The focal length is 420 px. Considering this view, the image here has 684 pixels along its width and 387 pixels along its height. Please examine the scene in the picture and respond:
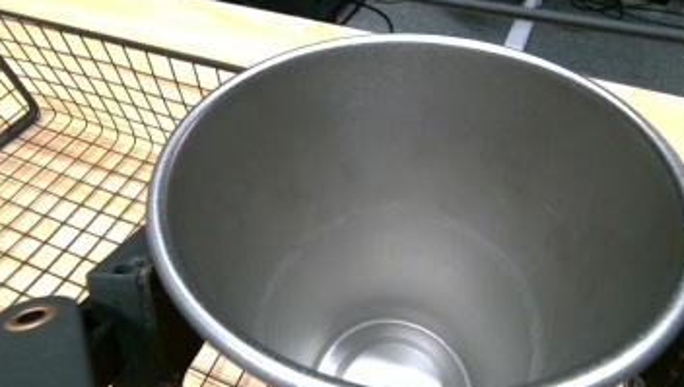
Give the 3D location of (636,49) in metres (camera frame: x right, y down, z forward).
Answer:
(0.993, -0.485, 1.371)

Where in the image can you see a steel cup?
(428, 228)

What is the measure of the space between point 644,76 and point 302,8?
1110mm

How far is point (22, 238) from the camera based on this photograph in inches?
8.82

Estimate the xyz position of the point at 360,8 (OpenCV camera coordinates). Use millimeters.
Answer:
(72, -704, 1613)

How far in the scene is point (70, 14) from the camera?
1.226 feet

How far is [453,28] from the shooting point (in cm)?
150.4

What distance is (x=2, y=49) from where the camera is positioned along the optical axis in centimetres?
34.2

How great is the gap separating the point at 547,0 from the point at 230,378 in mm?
1811

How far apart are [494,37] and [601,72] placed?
365 millimetres

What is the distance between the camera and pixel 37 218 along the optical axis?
0.231 meters

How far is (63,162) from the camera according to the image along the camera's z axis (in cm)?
25.8

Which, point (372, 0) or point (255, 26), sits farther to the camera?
point (372, 0)

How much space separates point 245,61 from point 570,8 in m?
1.622

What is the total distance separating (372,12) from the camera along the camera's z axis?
62.60 inches

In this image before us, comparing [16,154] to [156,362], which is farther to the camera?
[16,154]

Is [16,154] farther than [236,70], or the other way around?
[16,154]

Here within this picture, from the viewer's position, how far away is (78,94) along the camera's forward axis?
30.0cm
